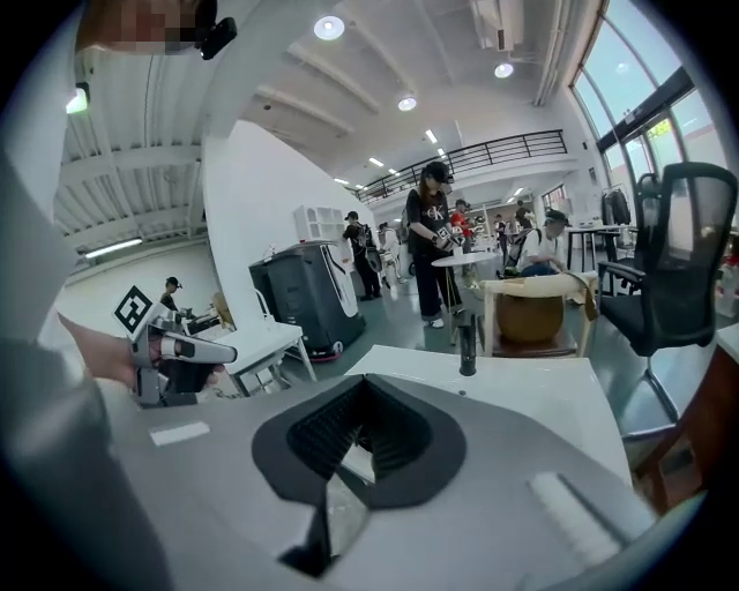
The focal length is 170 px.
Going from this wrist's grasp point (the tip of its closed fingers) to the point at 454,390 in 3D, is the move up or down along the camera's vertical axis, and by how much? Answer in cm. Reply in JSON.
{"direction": "down", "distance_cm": 20.9}

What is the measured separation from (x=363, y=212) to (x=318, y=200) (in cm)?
148.8

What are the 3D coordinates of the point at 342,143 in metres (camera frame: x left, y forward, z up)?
(0.811, 5.285, 5.349)

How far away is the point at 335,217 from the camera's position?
3291mm

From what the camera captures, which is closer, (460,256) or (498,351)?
(498,351)

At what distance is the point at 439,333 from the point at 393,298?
1.40m

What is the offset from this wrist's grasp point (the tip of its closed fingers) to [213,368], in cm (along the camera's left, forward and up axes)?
(21.4, 8.9, -6.2)

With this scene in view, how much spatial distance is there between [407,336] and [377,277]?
1.59 meters

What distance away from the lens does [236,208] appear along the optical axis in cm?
136.1

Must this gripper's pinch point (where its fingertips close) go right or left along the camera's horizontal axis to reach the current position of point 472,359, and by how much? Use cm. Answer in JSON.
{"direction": "right", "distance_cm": 28.8}

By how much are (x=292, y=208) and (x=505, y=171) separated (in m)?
5.46

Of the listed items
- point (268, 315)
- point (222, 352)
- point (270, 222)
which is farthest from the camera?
point (270, 222)

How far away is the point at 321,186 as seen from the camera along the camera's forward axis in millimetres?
3286

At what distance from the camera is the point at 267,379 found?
150.6 cm

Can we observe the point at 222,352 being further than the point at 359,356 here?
No

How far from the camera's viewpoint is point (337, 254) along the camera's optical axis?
178.4 centimetres

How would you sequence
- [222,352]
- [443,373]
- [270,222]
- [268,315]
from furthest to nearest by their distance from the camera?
[270,222] → [268,315] → [443,373] → [222,352]

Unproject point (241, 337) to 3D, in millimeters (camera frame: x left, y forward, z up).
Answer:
(905, 1119, -352)

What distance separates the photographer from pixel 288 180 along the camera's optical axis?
103.56 inches

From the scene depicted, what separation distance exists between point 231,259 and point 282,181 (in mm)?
1972

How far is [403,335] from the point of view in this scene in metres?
1.66

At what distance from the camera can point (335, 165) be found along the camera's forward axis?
20.261 feet

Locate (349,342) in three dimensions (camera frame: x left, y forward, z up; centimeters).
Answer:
(15.2, 168.3, -51.5)

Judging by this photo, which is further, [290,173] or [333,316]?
[290,173]

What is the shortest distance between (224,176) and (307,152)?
5973 millimetres

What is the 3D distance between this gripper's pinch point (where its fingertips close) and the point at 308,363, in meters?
1.15

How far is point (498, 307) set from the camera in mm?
545
